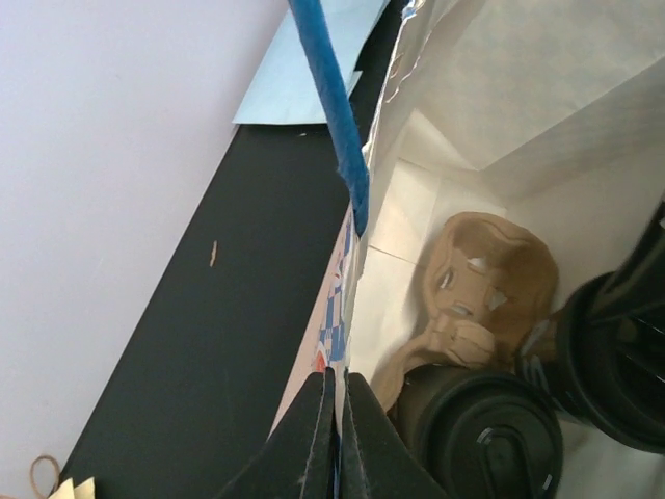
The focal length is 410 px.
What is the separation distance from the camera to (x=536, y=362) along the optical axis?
234 millimetres

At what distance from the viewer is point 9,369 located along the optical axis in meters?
0.520

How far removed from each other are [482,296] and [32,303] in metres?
0.550

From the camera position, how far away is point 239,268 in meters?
0.553

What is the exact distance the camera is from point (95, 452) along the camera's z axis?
1.812 ft

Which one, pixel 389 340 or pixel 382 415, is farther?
pixel 389 340

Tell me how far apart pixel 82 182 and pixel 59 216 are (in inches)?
2.12

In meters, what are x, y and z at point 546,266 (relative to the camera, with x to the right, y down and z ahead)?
(0.154, 0.010, 0.293)

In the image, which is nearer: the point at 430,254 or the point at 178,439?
the point at 430,254

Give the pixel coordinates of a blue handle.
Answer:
[330, 94]

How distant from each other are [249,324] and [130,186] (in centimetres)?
28.5

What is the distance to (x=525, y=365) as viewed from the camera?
9.92 inches

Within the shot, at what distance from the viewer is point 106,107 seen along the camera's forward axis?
0.548m

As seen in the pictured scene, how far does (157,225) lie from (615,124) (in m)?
0.603

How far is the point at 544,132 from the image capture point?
25.4 cm

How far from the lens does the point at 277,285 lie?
507 mm

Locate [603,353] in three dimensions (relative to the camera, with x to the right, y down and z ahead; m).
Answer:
(0.122, 0.046, 0.183)
